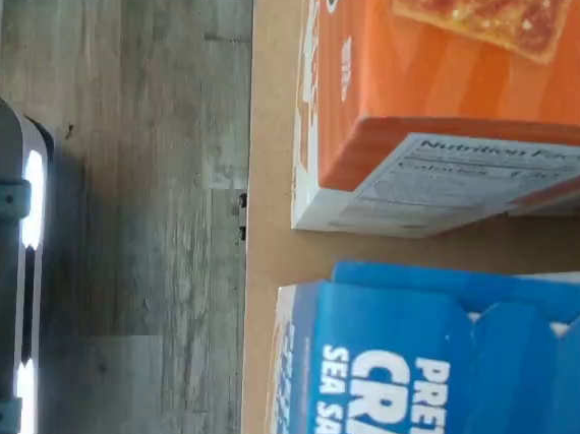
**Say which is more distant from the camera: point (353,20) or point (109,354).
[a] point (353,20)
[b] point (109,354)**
[b]

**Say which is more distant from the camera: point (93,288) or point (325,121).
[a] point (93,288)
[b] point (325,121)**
[a]

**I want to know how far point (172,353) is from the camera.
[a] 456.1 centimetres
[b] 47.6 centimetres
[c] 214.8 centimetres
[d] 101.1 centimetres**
[d]

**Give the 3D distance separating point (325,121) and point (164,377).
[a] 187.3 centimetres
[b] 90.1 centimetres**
[b]

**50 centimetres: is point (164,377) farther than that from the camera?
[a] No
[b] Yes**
[b]

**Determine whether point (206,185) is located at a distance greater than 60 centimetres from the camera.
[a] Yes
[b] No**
[a]

